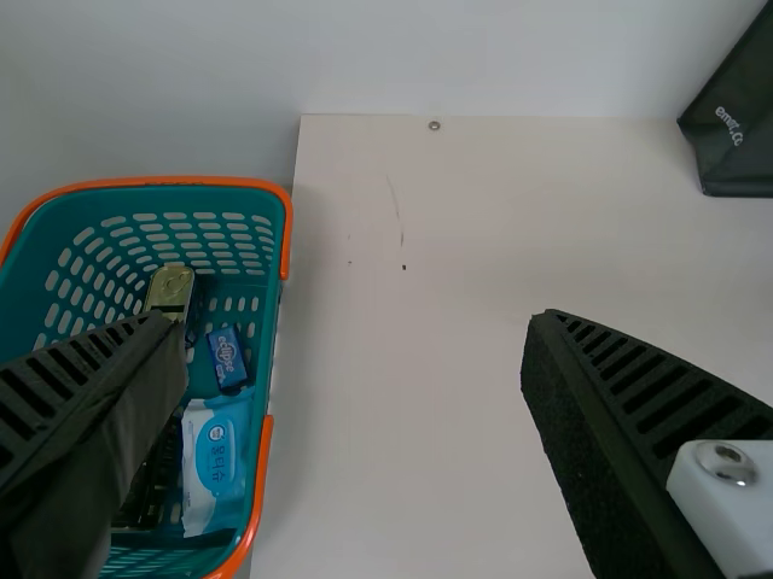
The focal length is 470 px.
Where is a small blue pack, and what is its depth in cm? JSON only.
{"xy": [228, 360], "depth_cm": 57.0}
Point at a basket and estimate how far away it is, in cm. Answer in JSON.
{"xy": [280, 204], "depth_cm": 46.6}
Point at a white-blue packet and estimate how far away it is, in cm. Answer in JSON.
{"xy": [215, 465], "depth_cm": 48.5}
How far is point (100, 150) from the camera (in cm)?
64.5
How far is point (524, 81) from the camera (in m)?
0.553
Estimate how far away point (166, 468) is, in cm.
50.4
